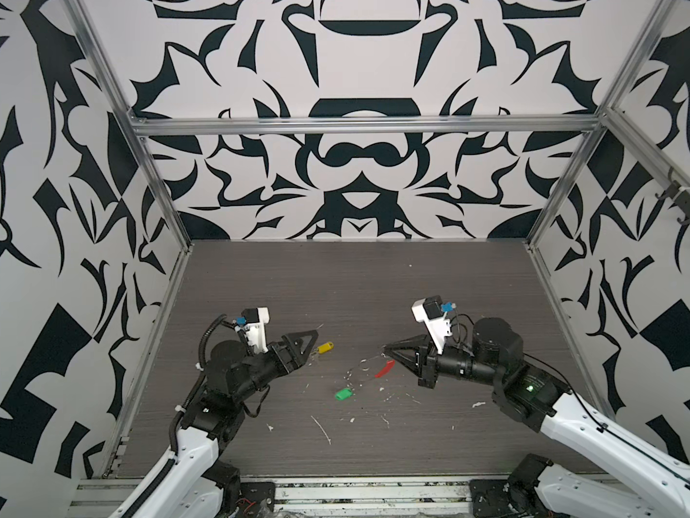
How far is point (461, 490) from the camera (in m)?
0.77
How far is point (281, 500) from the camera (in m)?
0.76
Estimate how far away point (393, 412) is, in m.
0.88
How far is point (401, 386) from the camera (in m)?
0.91
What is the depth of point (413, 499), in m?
0.76
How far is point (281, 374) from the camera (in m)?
0.71
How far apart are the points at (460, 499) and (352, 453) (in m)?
0.24
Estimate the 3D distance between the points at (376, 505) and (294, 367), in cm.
34.6
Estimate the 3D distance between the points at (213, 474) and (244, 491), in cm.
14.2
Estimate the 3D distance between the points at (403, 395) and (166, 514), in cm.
56.4
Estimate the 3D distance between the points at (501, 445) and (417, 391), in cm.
21.3
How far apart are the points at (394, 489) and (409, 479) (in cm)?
3.7
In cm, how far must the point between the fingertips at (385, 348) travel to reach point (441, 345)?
10.5
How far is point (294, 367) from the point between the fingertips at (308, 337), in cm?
10.7
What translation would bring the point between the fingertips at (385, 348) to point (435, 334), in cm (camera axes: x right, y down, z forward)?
7.8, -3.7, -6.4
